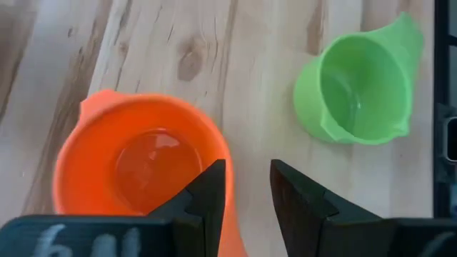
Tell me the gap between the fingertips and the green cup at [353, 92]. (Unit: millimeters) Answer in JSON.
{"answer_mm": 153}

